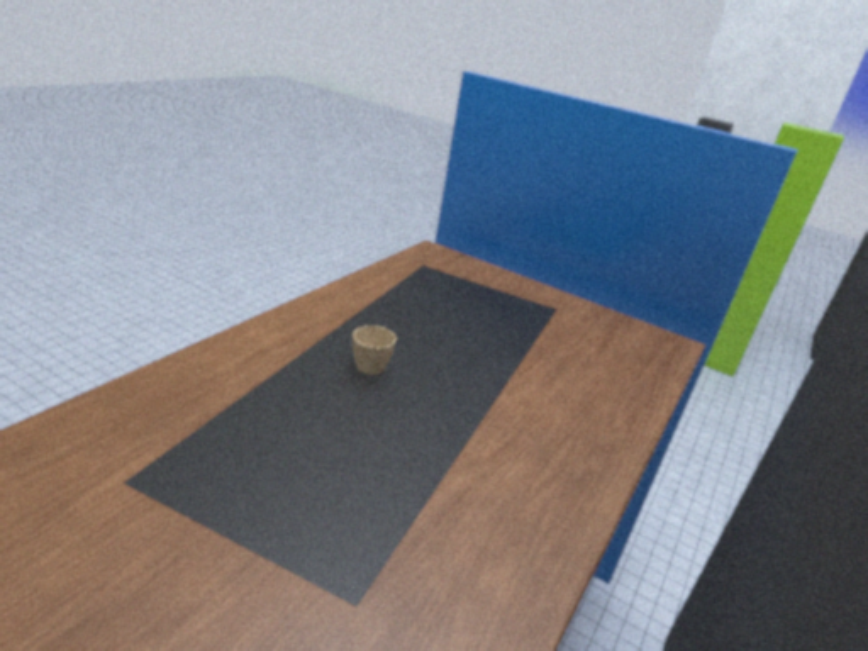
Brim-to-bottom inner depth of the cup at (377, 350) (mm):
44
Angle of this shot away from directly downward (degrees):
61
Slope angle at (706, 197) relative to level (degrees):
90
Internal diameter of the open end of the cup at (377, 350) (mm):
52
